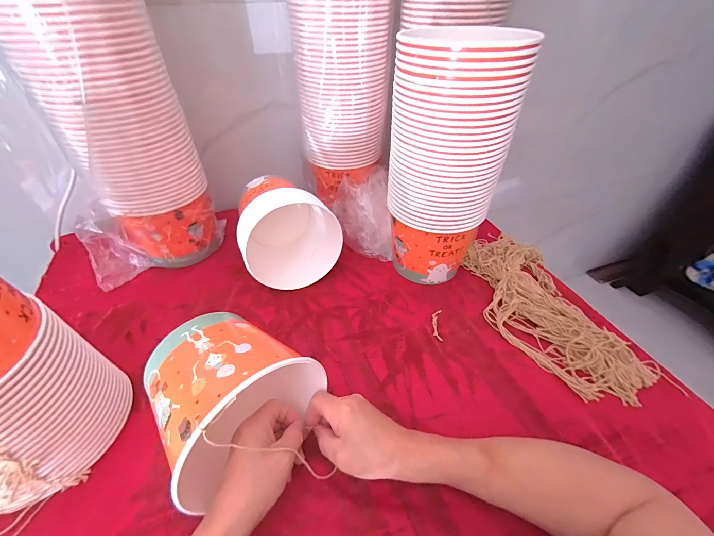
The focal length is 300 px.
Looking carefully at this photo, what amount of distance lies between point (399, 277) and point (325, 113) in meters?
0.328

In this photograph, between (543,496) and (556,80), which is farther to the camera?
(556,80)

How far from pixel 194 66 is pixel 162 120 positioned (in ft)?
0.712

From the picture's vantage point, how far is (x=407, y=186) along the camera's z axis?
47.0 cm

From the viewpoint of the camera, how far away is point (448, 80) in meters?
0.367

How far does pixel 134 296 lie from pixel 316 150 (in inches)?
17.14

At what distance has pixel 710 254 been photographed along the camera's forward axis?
1.349 meters

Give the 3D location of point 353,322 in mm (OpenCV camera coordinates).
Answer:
(-5, 90, 494)

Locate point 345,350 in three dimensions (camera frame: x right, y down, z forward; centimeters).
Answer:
(-1.7, 12.5, 45.6)

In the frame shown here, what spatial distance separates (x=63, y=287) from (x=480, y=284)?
30.47 inches

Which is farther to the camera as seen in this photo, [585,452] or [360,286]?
[360,286]

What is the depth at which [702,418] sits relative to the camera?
0.378m

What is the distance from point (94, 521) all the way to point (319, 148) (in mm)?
615

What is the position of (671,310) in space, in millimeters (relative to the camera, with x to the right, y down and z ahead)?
(1506, 203, 1440)

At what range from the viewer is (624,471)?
0.922ft

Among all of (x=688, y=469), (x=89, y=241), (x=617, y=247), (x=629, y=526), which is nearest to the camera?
(x=629, y=526)

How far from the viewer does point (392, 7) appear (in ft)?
1.661

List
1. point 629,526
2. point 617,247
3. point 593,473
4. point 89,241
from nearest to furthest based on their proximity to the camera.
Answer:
point 629,526 → point 593,473 → point 89,241 → point 617,247

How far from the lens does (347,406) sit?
1.045 feet

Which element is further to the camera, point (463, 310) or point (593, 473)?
point (463, 310)

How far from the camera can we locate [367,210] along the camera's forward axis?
0.562 metres

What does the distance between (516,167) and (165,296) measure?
5.899ft

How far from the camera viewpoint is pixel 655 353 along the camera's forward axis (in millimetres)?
1523
